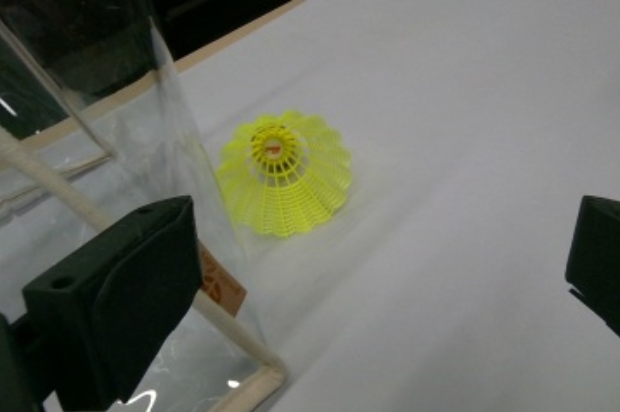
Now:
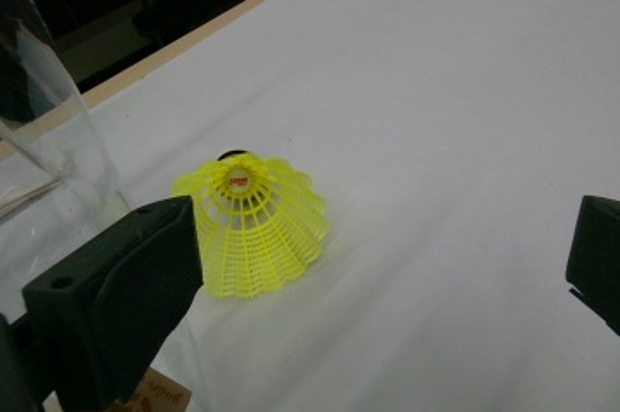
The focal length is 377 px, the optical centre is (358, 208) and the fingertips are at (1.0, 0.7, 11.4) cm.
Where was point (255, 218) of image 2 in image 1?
[287, 179]
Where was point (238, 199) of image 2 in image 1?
[272, 164]
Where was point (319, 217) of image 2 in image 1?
[345, 169]
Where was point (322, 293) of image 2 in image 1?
[346, 232]
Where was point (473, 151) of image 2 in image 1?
[471, 128]
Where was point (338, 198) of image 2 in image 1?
[361, 159]
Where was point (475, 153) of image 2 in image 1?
[472, 129]
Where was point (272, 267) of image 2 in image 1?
[303, 215]
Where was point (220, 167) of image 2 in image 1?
[258, 136]
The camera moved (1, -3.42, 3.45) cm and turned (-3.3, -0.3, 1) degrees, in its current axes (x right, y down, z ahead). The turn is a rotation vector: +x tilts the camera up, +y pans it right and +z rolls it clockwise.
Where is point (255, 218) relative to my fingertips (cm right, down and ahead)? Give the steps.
Same point in image 1: (287, 179)
Lens distortion: small
Without the rotation = (287, 179) rotated by (3.3, 0.3, -1) degrees = (288, 158)
Shift in y = 158 - 218 = -60 px
Pixels from centre = 158 - 208 = -50 px
Depth = (focal length * move down - pixels from centre * move ahead) / shift = (377 * (-3.42) - (-50) * 3.45) / (-60) = (-1289.34 - (-172.5)) / (-60) = -1116.84 / (-60) = 18.6 cm
Right of the camera = (x - centre x) * depth / focal length = (255 - 358) * 18.6 / 377 = -5.1 cm
Down from the camera = (y - centre y) * depth / focal length = (218 - 208) * 18.6 / 377 = 0.5 cm
Offset = (right, down, depth) - fingertips = (-5.1, 0.5, 18.6) - (1.0, 0.7, 11.4) = (-6.1, -0.2, 7.2) cm
Would closing now pinch that exact spot? no
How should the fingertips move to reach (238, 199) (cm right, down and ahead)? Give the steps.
Same point in image 1: (272, 164)
Lens distortion: small
Without the rotation = (272, 164) rotated by (3.3, 0.3, -1) degrees = (272, 143)
Shift in y = 143 - 199 = -56 px
Pixels from centre = 143 - 208 = -65 px
Depth = (focal length * move down - pixels from centre * move ahead) / shift = (377 * (-3.42) - (-65) * 3.45) / (-56) = (-1289.34 - (-224.25)) / (-56) = -1065.09 / (-56) = 19.0 cm
Right of the camera = (x - centre x) * depth / focal length = (238 - 358) * 19.0 / 377 = -6.0 cm
Down from the camera = (y - centre y) * depth / focal length = (199 - 208) * 19.0 / 377 = -0.5 cm
Offset = (right, down, depth) - fingertips = (-6.0, -0.5, 19.0) - (1.0, 0.7, 11.4) = (-7.0, -1.2, 7.6) cm
Would closing now pinch that exact spot? no
